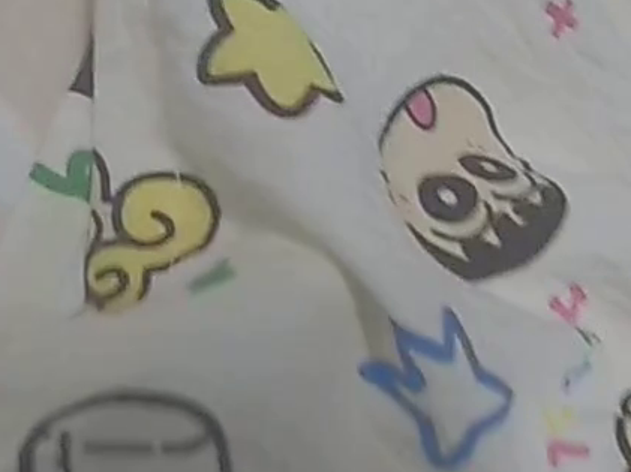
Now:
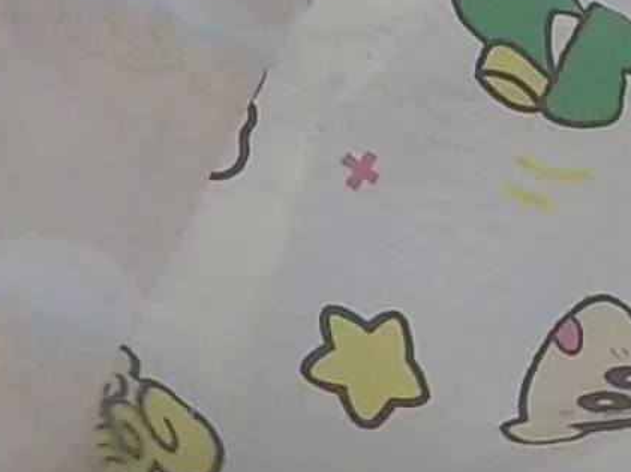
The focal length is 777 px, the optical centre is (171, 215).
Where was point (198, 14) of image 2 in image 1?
out of view
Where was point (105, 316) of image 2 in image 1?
out of view
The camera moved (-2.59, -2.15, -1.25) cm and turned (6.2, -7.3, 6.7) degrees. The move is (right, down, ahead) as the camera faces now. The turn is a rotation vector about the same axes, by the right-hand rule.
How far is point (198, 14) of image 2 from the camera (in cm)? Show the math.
Match in image 1: out of view, so can't triangulate
Estimated depth ≈ 17.8 cm
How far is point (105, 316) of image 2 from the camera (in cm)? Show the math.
Match in image 1: out of view, so can't triangulate
Estimated depth ≈ 13.6 cm
